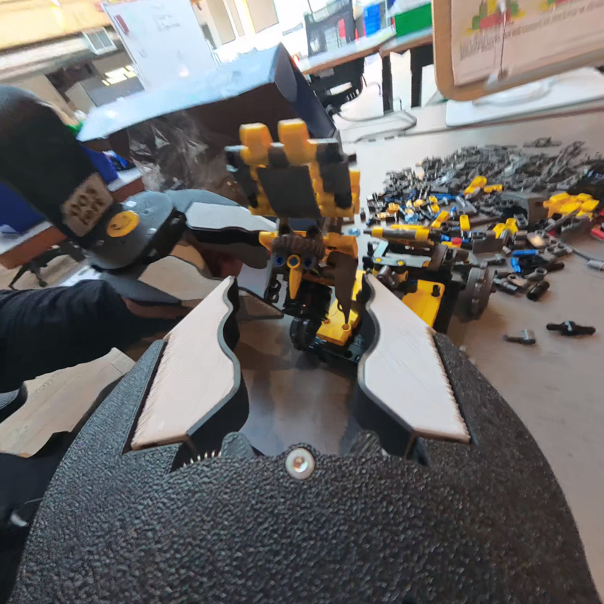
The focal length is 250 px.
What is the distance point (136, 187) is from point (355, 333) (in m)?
0.683

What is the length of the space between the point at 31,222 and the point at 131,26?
276.7 cm

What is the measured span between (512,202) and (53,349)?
510mm

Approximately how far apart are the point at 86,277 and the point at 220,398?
0.566 metres

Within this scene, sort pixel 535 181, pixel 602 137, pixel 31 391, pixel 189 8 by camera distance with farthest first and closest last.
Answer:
1. pixel 189 8
2. pixel 31 391
3. pixel 602 137
4. pixel 535 181

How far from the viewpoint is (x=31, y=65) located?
4.150 metres

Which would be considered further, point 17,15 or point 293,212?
point 17,15

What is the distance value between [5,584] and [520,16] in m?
0.753

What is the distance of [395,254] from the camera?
249 millimetres

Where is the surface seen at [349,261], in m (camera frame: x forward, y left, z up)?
(0.140, -0.026, 0.022)

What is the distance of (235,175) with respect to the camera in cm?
11.3

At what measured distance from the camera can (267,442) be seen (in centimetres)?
18.4

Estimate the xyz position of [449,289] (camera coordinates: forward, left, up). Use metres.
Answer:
(0.198, -0.116, 0.010)

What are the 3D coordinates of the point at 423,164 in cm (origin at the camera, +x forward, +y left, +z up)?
(38.8, -18.6, 21.0)

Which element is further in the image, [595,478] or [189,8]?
[189,8]

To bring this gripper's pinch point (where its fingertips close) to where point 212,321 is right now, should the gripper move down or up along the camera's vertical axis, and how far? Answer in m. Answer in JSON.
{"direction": "down", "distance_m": 0.021}

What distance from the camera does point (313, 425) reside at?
7.20 inches

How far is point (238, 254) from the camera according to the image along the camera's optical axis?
21.6 centimetres

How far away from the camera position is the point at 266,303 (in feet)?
0.509

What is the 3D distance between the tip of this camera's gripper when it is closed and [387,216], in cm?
22.1

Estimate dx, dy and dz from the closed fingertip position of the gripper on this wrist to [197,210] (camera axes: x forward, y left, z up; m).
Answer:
(0.041, 0.079, 0.056)

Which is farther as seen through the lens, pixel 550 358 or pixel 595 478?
pixel 550 358

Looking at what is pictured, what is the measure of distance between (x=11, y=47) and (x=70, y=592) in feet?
23.509

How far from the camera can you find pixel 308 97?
1.057 ft

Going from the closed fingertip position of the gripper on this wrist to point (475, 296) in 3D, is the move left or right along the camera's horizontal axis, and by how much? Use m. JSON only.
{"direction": "right", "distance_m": 0.127}

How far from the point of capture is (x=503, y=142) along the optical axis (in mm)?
373

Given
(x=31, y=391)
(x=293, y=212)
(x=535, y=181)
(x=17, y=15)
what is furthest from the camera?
(x=17, y=15)
